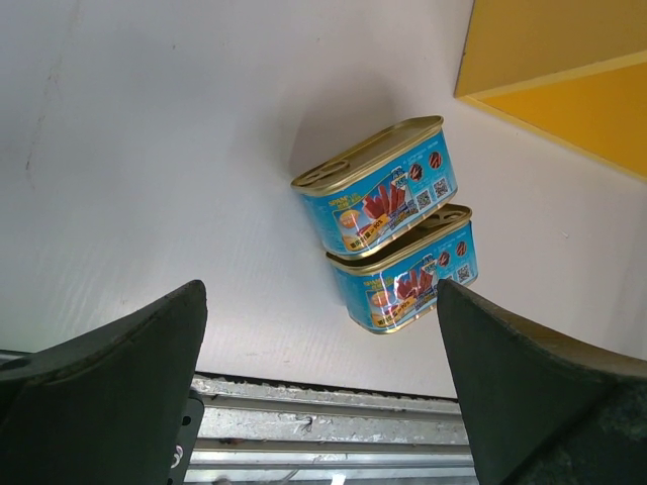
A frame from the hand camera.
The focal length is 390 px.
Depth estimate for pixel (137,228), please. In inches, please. I'd estimate 9 in.
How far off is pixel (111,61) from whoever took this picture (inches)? 8 in or so.
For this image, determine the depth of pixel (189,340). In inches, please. 5 in, roughly.
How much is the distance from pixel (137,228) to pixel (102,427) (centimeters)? About 16 cm, straight-line.
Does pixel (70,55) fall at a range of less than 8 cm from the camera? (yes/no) no
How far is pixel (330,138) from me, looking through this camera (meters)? Roughly 0.26 m.
